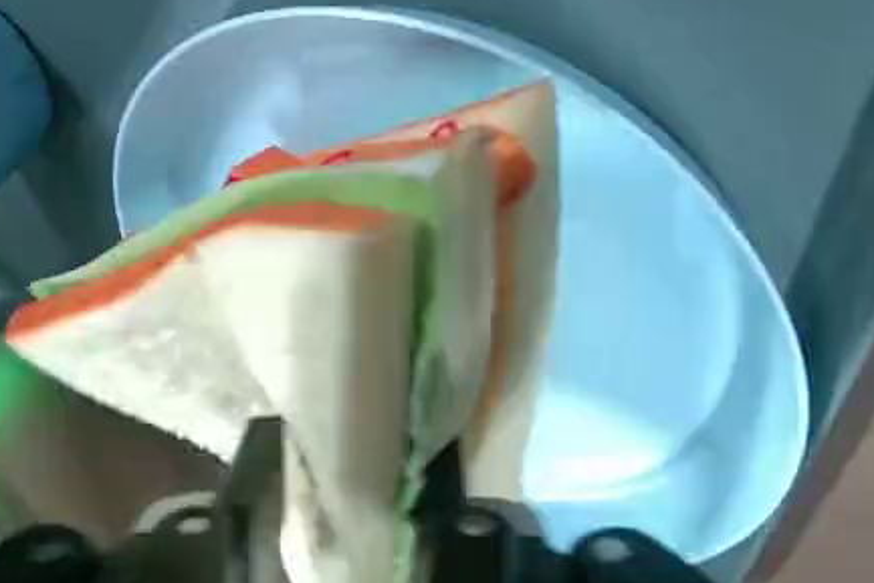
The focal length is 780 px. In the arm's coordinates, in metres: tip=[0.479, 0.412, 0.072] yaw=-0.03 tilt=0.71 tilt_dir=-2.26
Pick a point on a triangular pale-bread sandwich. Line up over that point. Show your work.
Triangular pale-bread sandwich: at (356, 305)
Spot straight below the gripper: (486, 249)
Gap right in the picture ≈ 0.012 m (as if seen from straight overhead; perspective puts the point's pixel left of the landing spot)
Gap up in the picture ≈ 0.063 m (as if seen from straight overhead; perspective puts the point's pixel below the landing spot)
Picture right, in the arm's axes = (cos(yaw), sin(yaw)) = (cos(-0.03), sin(-0.03)) = (1.000, -0.030)
Picture up, in the arm's axes = (-sin(yaw), cos(yaw)) = (0.030, 1.000)
Move = gap right × picture right + gap up × picture up = 0.012 × (1.000, -0.030) + 0.063 × (0.030, 1.000) = (0.014, 0.063) m
Goal = tip + move = (0.479, 0.412) + (0.014, 0.063) = (0.493, 0.475) m
Length of the move = √(0.014² + 0.063²) = 0.065 m
Lined up already (within 0.02 m)? 0.065 ≥ 0.02, so no
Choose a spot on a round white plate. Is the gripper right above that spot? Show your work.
Round white plate: at (636, 366)
Spot straight below the gripper: (486, 249)
Gap right in the picture ≈ 0.043 m
Gap up in the picture ≈ -0.015 m
Picture right, in the arm's axes = (cos(yaw), sin(yaw)) = (cos(-0.03), sin(-0.03)) = (1.000, -0.030)
Picture up, in the arm's axes = (-sin(yaw), cos(yaw)) = (0.030, 1.000)
Move = gap right × picture right + gap up × picture up = 0.043 × (1.000, -0.030) + (-0.015) × (0.030, 1.000) = (0.043, -0.016) m
Goal = tip + move = (0.479, 0.412) + (0.043, -0.016) = (0.522, 0.396) m
Length of the move = √(0.043² + (-0.016)²) = 0.046 m
Lined up (within 0.02 m)? 0.046 ≥ 0.02, so no
